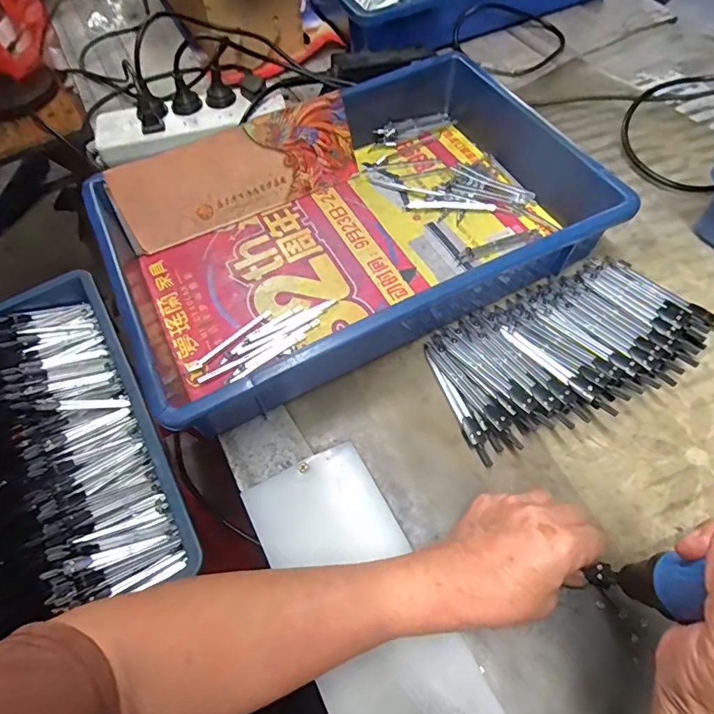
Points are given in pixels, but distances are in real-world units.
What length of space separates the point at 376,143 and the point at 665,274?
0.332m

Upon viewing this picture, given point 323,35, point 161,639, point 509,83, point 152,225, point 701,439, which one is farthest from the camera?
point 323,35

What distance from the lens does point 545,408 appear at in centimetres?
35.0

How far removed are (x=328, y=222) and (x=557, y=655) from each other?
41.1 cm

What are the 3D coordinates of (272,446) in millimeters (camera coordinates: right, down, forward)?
(-68, 72, 372)

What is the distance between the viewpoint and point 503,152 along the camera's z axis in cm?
50.9

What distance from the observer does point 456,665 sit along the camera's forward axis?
0.285 meters

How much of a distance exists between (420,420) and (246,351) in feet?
0.529

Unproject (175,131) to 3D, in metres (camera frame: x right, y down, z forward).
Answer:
(-0.212, -0.263, 0.537)

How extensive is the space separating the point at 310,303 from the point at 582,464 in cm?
26.8

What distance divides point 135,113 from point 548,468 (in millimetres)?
559

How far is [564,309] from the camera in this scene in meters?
0.408

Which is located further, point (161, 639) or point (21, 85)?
point (21, 85)

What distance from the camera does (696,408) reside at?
1.233ft

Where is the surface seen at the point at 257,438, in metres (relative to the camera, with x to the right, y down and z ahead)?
(-0.081, 0.067, 0.376)

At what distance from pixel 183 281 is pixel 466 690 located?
39.9cm

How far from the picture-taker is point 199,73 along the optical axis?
1.996 ft

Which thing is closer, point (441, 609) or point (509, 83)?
point (441, 609)

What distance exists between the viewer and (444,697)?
0.909 ft

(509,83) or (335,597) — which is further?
(509,83)

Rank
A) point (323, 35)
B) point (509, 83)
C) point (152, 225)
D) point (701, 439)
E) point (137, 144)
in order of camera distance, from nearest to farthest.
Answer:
point (701, 439) < point (152, 225) < point (137, 144) < point (509, 83) < point (323, 35)

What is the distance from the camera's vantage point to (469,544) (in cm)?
28.4

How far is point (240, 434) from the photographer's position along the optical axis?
1.236ft
